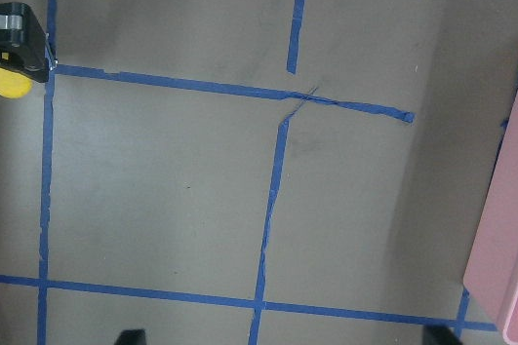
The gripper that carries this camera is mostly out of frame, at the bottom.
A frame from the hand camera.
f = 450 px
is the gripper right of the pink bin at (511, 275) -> no
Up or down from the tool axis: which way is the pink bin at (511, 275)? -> Move down.
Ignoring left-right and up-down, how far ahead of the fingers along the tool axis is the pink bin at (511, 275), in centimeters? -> That'd be 25.3 centimeters.
